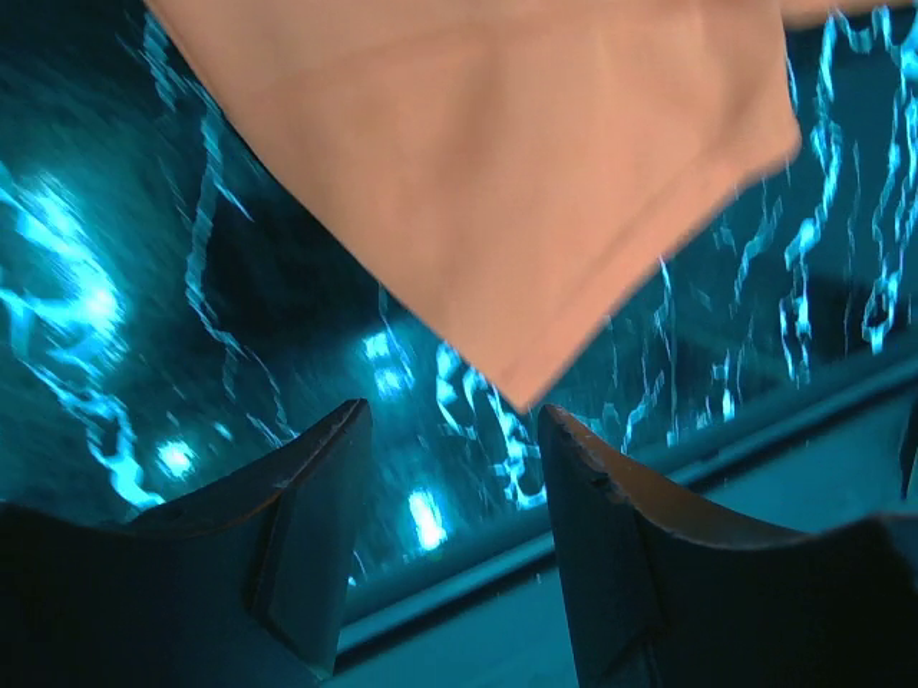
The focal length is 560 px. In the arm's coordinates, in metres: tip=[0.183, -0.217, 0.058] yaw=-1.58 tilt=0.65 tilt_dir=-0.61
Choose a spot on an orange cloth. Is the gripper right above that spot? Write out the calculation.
Orange cloth: at (511, 156)
Where the gripper would land: (398, 359)
Offset right in the image ≈ 0.036 m
Offset up in the image ≈ 0.066 m
Image right, in the arm's axes = (cos(yaw), sin(yaw)) = (cos(-1.58), sin(-1.58)) = (-0.009, -1.000)
Image up, in the arm's axes = (-sin(yaw), cos(yaw)) = (1.000, -0.009)
Move = offset right × image right + offset up × image up = 0.036 × (-0.009, -1.000) + 0.066 × (1.000, -0.009) = (0.066, -0.037) m
New position = tip + move = (0.183, -0.217) + (0.066, -0.037) = (0.249, -0.254) m
Length of the move = √(0.066² + (-0.037)²) = 0.076 m
Lined up (within 0.02 m)? 0.076 ≥ 0.02, so no
